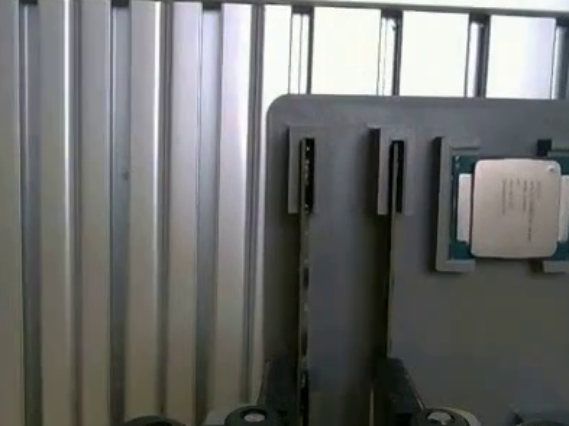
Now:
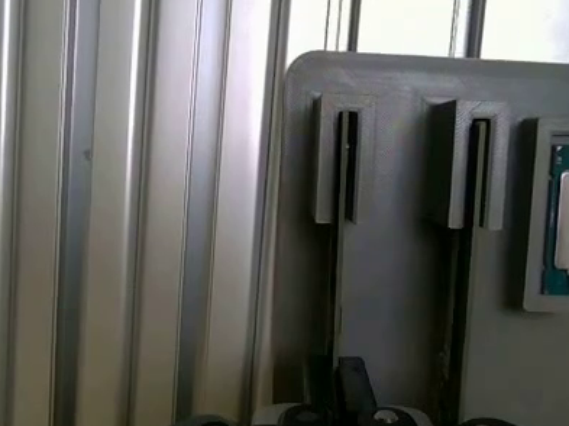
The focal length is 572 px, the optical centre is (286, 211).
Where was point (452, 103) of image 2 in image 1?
[378, 130]
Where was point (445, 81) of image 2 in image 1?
[375, 113]
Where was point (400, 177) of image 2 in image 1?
[346, 183]
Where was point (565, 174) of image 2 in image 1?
[461, 176]
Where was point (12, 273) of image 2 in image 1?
[76, 265]
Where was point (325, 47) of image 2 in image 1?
[290, 93]
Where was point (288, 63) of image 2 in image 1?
[264, 107]
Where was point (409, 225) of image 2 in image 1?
[354, 217]
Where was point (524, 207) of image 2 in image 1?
[435, 200]
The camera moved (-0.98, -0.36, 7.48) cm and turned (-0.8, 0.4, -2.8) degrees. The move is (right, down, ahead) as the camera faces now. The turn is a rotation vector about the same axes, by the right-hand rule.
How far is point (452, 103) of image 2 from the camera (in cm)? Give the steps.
Same point in image 1: (378, 130)
Lens distortion: small
With the camera's turn undone = (378, 130) rotated by (0.8, -0.4, 2.8) degrees = (378, 126)
Parallax in x = 378 - 452 = -74 px
Pixels from centre = 378 - 286 = 92 px
Depth = (focal length * move right - pixels from centre * move ahead) / parallax = (572 * (-0.98) - 92 * 7.48) / (-74) = (-560.56 - 688.16) / (-74) = -1248.72 / (-74) = 16.9 cm
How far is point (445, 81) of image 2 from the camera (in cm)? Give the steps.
Same point in image 1: (375, 113)
Lens distortion: small
With the camera's turn undone = (375, 113) rotated by (0.8, -0.4, 2.8) degrees = (376, 109)
Parallax in x = 376 - 445 = -69 px
Pixels from centre = 376 - 286 = 90 px
Depth = (focal length * move right - pixels from centre * move ahead) / parallax = (572 * (-0.98) - 90 * 7.48) / (-69) = (-560.56 - 673.2) / (-69) = -1233.76 / (-69) = 17.9 cm
